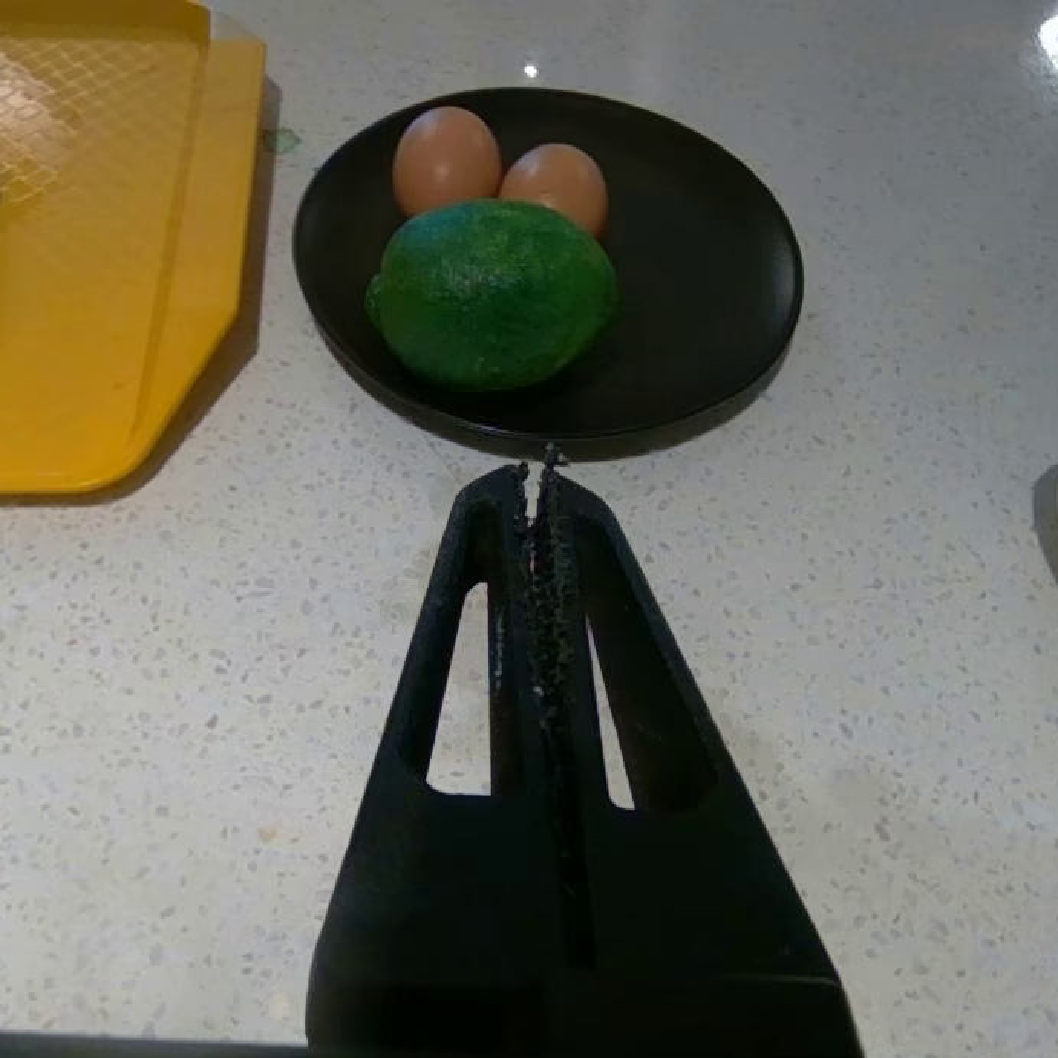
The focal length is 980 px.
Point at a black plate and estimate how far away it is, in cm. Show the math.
Position in the image: (683, 357)
Endpoints: (296, 266), (801, 266)
Size in the image = 801 - 296 = 505 px
True size ≈ 19.8 cm
Depth = focal length · true size / size in the image = 980 · 19.8 / 505 = 38.4 cm
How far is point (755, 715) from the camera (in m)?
0.310
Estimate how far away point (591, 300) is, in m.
0.326
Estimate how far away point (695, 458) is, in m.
0.361
